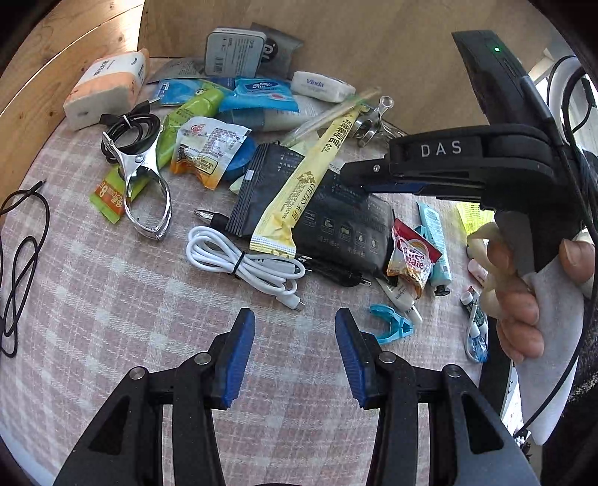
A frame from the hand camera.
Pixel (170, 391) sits 6.1 cm from the camera.
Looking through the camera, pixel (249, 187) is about 15.2 cm away.
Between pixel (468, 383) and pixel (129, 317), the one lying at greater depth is pixel (129, 317).
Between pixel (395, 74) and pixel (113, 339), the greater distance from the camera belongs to pixel (395, 74).
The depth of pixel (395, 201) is 22.5 cm.
